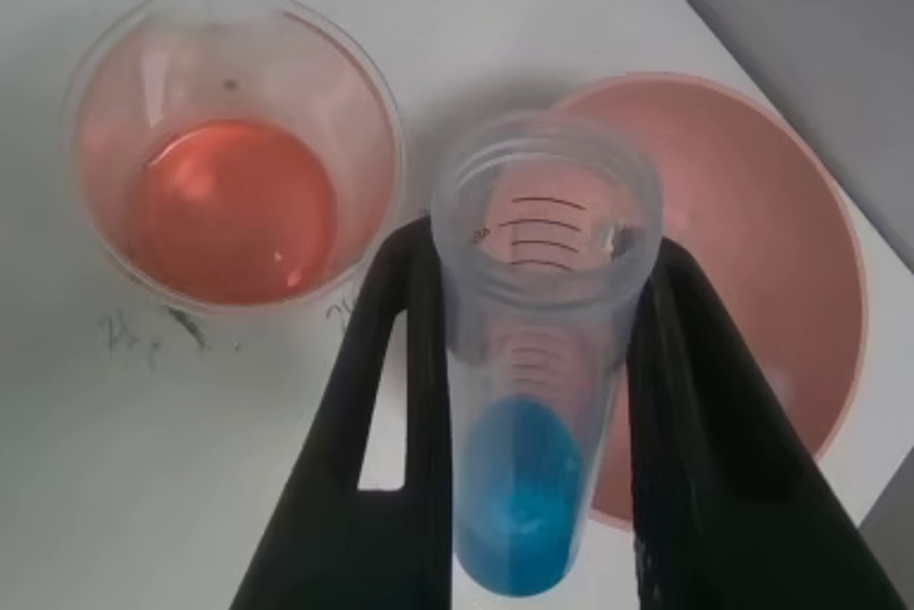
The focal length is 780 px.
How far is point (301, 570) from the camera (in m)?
0.072
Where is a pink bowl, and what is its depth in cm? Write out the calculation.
Position in the image: (755, 218)
Opposite edges: (645, 75), (859, 367)
Apparent size = √((859 − 645)² + (367 − 75)²) = 362 px
Actual size ≈ 12.7 cm
Depth = focal length × actual size / apparent size = 780 × 12.7 / 362 = 27.4 cm
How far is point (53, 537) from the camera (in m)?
0.257
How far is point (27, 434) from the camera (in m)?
0.257
